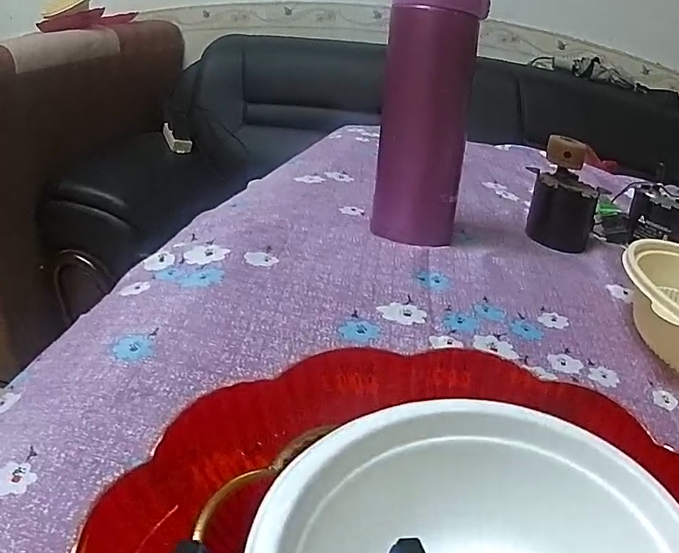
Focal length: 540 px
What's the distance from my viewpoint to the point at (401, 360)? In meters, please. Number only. 0.192
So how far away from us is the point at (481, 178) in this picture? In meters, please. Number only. 0.600
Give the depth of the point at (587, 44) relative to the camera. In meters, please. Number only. 1.545
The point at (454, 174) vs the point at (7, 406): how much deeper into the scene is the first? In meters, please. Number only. 0.185
